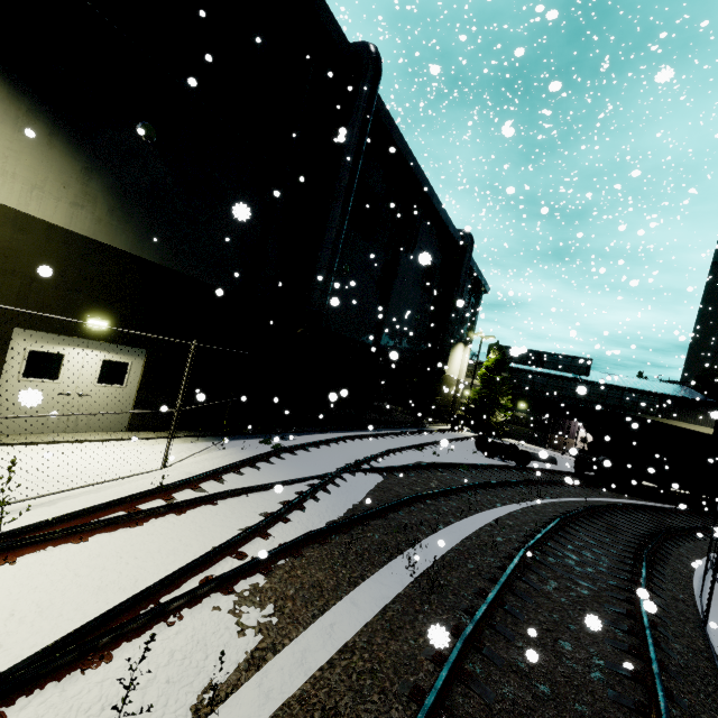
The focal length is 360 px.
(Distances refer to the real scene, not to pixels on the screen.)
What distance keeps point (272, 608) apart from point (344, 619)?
1.03 meters

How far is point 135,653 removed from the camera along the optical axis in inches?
137

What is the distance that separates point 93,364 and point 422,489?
10.2 metres

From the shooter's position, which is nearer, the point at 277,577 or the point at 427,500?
the point at 277,577

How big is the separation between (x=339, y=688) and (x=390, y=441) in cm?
1558

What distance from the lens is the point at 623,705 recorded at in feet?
14.2

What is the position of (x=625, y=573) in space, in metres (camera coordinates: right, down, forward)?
(6.30, 5.08, 8.49)

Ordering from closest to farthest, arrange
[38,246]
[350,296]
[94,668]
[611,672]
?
[94,668] → [611,672] → [38,246] → [350,296]

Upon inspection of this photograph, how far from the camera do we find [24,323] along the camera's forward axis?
816 cm

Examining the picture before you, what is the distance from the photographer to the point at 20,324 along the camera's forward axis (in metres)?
8.12

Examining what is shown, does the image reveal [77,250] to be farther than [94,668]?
Yes

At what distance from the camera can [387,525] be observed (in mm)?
8055

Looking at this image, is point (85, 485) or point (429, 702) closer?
point (429, 702)

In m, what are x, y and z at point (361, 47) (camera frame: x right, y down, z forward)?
(0.11, -12.51, 14.42)

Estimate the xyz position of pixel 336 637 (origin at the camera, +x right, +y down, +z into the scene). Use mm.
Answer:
(-291, 3531, 4547)

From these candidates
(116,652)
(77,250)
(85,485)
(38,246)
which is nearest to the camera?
(116,652)

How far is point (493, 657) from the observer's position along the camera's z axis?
181 inches

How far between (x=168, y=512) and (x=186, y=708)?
3.50 m

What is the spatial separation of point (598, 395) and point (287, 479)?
36633 millimetres

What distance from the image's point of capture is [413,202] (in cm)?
2172

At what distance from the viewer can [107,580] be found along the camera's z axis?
437cm

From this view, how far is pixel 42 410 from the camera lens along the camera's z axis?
28.9 ft

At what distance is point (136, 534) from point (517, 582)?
6.71 metres
